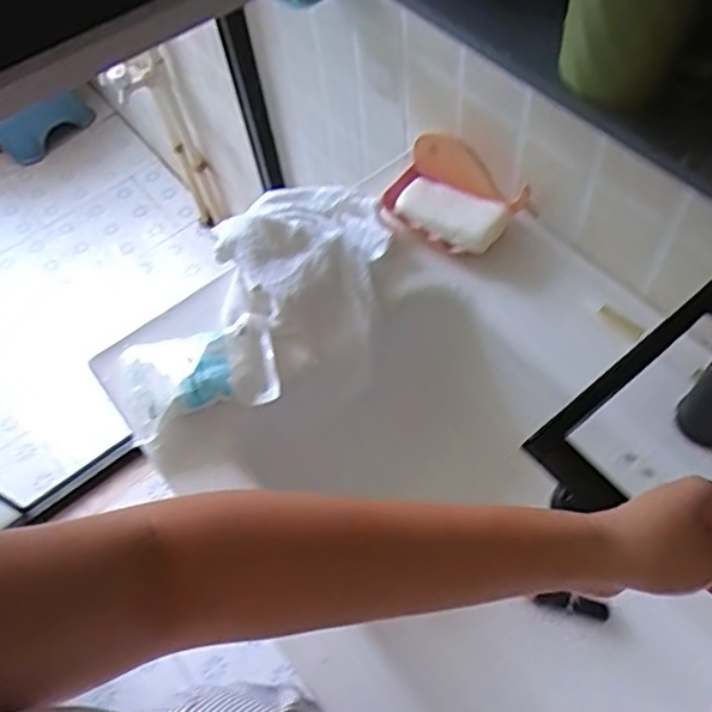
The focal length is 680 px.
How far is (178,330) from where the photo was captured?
749 mm

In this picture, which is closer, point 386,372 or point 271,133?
point 386,372

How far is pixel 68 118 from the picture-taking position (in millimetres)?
2062

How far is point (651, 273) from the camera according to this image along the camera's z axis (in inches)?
25.46

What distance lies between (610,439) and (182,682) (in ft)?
1.402

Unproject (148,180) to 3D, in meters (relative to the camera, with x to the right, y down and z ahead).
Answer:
(-0.630, -0.532, 2.056)

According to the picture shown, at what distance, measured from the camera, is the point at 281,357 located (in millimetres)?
689

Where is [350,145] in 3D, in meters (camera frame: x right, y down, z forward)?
(-0.008, -0.314, 1.014)

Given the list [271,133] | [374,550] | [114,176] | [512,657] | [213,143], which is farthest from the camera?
[114,176]

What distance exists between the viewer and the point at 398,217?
735 mm

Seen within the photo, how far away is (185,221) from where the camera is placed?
1.918 metres

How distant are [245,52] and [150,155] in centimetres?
113.4

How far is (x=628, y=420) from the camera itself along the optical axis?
2.081 ft

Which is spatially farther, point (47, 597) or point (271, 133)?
point (271, 133)

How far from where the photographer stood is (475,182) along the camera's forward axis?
72.5 centimetres

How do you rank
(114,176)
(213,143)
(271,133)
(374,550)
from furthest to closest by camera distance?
(114,176)
(213,143)
(271,133)
(374,550)

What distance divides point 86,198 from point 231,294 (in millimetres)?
1541

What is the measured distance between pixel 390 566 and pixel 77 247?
6.189 ft

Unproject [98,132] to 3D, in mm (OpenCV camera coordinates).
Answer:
(-814, -708, 2149)

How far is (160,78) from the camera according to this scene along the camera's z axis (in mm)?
1418

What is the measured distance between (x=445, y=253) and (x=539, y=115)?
16.4 cm

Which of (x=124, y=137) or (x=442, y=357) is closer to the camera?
(x=442, y=357)

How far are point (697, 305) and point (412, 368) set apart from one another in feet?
0.955
